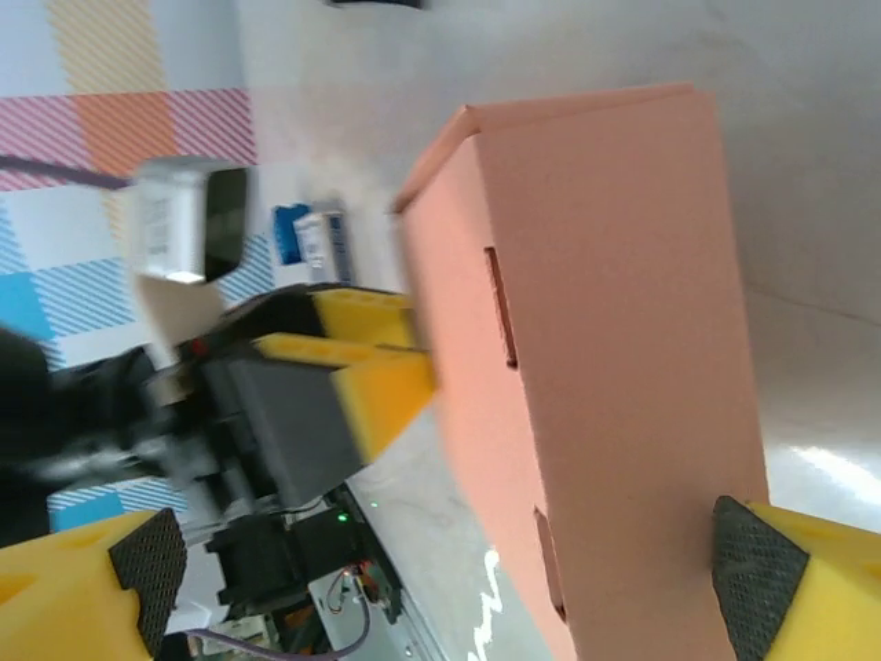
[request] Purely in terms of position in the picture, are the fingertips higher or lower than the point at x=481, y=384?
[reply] Lower.
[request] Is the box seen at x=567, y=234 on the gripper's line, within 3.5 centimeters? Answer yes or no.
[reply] No.
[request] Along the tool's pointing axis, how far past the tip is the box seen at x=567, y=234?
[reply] About 2.1 centimeters.
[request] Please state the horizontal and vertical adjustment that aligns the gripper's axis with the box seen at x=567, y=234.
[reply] Right by 2.1 centimeters, up by 4.7 centimeters.
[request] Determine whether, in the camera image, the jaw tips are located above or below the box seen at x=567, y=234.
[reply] Below.
